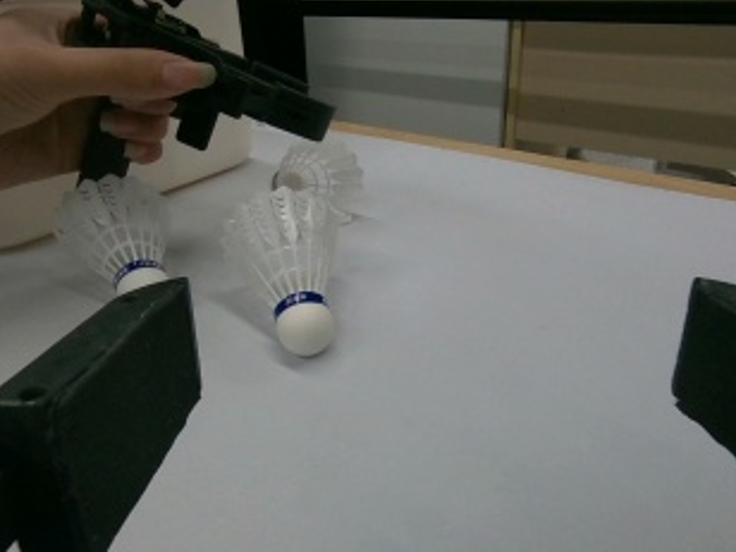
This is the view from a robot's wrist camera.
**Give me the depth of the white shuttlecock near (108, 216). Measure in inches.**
10.9 inches.

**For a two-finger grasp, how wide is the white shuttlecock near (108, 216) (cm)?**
5.7 centimeters.

